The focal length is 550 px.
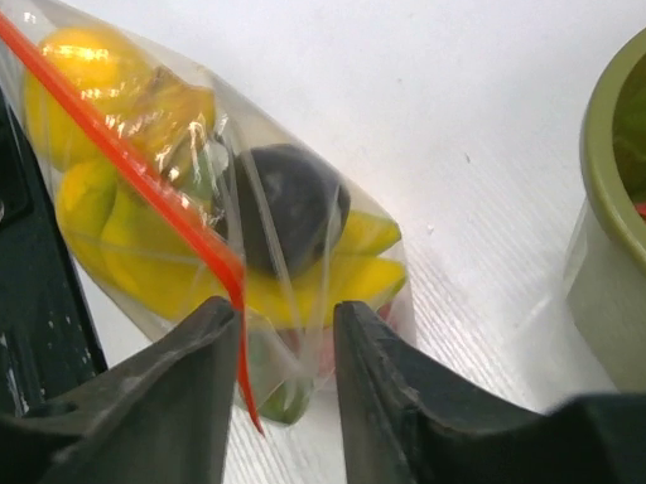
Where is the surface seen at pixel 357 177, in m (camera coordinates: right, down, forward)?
(0.026, -0.049, 0.413)

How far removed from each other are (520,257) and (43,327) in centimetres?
35.4

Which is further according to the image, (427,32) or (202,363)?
(427,32)

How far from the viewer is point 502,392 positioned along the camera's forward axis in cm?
33.4

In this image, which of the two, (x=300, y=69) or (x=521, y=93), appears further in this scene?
(x=300, y=69)

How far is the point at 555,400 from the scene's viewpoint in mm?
327

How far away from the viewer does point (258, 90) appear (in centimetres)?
46.7

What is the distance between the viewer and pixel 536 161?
0.391 metres

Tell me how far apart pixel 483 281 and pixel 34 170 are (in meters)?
0.390

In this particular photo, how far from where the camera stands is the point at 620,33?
420 mm

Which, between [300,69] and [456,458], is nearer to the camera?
[456,458]

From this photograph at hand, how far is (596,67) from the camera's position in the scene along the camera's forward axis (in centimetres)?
41.2

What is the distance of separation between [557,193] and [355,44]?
0.209 m

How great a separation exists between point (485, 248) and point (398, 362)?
0.293 m

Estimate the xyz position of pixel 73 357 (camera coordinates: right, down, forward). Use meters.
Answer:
(-0.186, 0.086, 0.396)

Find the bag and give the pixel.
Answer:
(143, 153)

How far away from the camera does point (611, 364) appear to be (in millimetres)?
300

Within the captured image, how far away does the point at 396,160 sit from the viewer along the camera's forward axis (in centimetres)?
41.3
